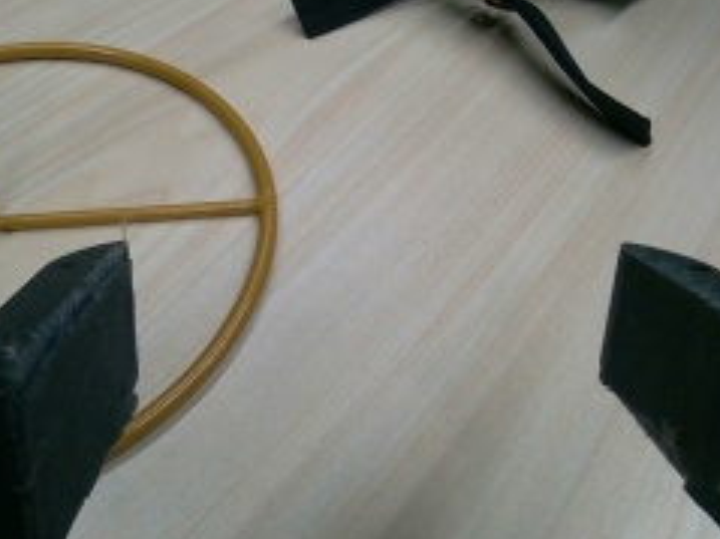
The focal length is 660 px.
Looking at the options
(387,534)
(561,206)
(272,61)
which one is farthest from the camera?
(272,61)

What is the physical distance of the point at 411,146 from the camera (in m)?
0.206

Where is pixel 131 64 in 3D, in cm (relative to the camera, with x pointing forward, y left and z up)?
(21.7, 7.9, 7.1)

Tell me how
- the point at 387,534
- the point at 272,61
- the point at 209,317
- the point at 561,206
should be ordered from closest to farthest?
the point at 387,534 → the point at 209,317 → the point at 561,206 → the point at 272,61

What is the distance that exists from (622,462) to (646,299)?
2.92 inches

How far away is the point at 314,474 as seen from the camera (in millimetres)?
144

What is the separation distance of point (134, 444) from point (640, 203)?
155 mm

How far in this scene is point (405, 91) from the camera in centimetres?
22.1

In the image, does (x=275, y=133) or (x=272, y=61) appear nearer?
(x=275, y=133)

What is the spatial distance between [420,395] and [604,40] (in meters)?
0.165

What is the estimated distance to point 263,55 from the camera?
0.748 ft

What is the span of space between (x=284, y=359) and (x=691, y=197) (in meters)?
0.132

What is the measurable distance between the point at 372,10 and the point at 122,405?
0.199 m

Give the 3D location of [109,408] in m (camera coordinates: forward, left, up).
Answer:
(0.086, 0.034, -0.019)

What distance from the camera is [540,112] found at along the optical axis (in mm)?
220

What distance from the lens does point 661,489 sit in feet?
0.490

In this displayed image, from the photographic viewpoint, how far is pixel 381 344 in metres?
0.164

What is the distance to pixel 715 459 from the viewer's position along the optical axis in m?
0.081

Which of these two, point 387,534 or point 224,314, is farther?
point 224,314

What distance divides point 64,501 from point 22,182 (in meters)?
0.140

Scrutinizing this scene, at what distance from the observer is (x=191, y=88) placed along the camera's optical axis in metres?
0.211

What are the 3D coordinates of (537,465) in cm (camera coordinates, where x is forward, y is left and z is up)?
(15.0, -3.9, -4.3)
